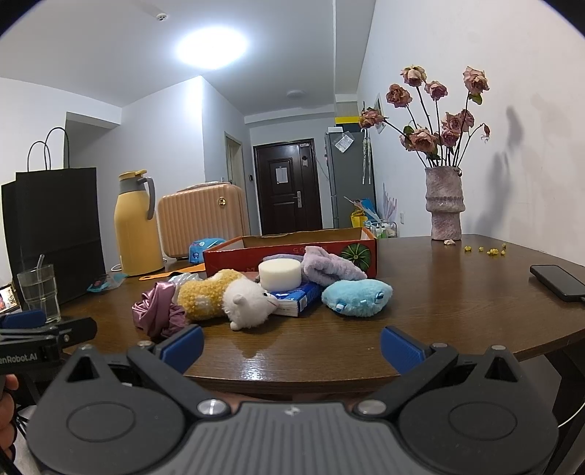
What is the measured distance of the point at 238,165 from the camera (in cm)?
437.9

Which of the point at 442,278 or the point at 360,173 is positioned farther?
the point at 360,173

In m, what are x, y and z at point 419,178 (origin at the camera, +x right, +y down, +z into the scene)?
(0.798, -0.539, 1.549)

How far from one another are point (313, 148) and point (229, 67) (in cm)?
248.6

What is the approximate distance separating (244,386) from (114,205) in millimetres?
3949

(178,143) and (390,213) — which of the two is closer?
(390,213)

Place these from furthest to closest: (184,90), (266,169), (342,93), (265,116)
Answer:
1. (266,169)
2. (265,116)
3. (342,93)
4. (184,90)

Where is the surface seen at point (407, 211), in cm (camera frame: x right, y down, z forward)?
(86.5, -39.4, 192.5)

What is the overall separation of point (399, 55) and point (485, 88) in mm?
1253

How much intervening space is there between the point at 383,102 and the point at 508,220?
189.9 centimetres

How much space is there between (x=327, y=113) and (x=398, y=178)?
3153 mm

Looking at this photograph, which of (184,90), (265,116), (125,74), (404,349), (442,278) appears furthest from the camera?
(265,116)

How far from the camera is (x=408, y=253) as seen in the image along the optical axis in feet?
2.109

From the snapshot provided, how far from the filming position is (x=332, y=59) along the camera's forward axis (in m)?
2.709

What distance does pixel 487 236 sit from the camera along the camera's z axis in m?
0.822

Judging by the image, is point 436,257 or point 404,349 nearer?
point 404,349

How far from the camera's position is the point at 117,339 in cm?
30.2

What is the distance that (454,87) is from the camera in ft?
2.662

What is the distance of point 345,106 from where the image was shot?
11.697 ft

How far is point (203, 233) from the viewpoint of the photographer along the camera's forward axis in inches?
34.54

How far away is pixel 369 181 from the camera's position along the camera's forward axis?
321.1cm

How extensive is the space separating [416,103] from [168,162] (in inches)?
111.71

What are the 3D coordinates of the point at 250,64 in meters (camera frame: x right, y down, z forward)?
(-0.542, -2.473, 2.692)
